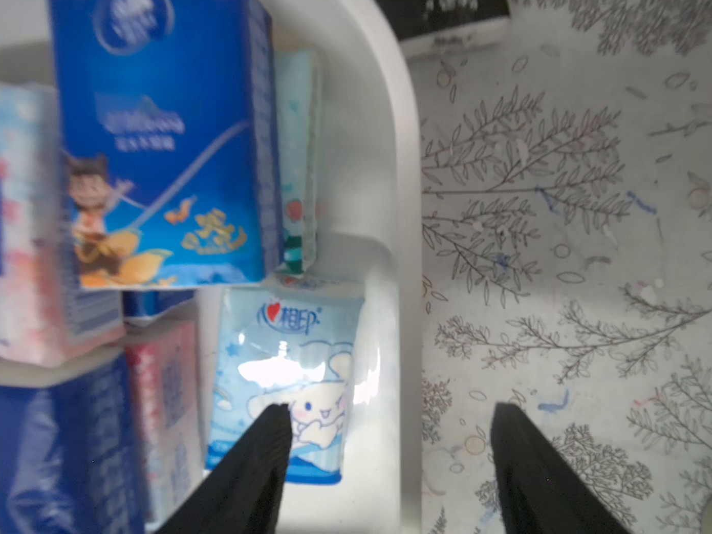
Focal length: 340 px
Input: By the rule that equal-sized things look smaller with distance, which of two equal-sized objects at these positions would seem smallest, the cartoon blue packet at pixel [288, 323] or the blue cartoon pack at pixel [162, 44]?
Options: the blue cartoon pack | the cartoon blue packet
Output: the cartoon blue packet
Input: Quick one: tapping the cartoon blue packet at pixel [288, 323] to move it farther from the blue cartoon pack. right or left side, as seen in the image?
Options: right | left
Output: left
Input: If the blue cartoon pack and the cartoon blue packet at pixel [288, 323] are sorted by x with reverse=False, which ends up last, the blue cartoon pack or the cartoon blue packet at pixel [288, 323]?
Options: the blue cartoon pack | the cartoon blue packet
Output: the cartoon blue packet
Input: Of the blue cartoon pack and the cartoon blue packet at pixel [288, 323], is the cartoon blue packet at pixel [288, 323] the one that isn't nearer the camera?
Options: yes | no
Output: yes
